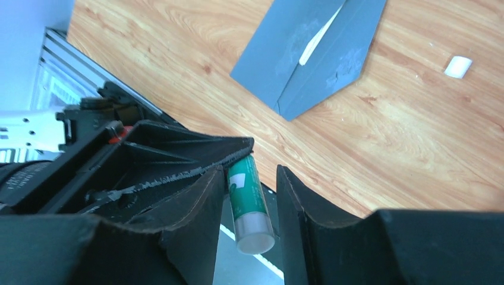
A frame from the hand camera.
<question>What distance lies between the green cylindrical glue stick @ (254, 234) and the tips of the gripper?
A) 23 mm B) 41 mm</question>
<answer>B) 41 mm</answer>
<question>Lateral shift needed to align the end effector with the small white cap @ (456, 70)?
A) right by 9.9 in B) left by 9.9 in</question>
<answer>A) right by 9.9 in</answer>
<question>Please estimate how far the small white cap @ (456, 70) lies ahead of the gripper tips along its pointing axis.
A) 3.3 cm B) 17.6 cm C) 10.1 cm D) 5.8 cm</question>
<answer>B) 17.6 cm</answer>
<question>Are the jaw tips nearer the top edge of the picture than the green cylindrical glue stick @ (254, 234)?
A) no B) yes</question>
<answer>B) yes</answer>
